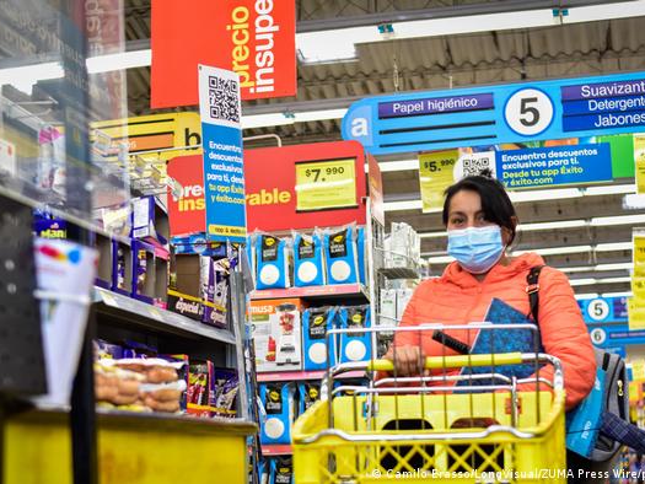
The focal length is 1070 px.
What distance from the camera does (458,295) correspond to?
10.7ft

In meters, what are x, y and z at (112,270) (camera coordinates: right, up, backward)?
(-0.83, -0.11, -4.20)

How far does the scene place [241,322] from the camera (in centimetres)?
581

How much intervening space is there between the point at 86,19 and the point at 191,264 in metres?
3.31

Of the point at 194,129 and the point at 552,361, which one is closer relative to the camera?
the point at 552,361

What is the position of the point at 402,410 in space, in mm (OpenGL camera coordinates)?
(213, -452, -2856)

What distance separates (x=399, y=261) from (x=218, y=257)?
3137 millimetres

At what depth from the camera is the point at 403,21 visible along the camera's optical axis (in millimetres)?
9461

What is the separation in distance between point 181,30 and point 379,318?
2.56 meters

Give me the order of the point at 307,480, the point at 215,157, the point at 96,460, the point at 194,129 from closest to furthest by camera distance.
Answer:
the point at 96,460 < the point at 307,480 < the point at 215,157 < the point at 194,129

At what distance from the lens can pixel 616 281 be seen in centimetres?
2822

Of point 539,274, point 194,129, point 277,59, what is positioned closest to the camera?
point 539,274

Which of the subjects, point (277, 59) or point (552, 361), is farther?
point (277, 59)

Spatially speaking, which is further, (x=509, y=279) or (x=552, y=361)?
(x=509, y=279)

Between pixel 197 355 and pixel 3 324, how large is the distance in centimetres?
441

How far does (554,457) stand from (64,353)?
1403mm

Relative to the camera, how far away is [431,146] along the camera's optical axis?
9713 mm

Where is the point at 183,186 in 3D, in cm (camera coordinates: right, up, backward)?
(-125, 50, -957)

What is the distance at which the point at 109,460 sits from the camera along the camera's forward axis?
2018mm

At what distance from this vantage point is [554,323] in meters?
3.00

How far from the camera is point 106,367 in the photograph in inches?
90.3

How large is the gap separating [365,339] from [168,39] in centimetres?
260

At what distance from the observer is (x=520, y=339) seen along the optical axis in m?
3.04
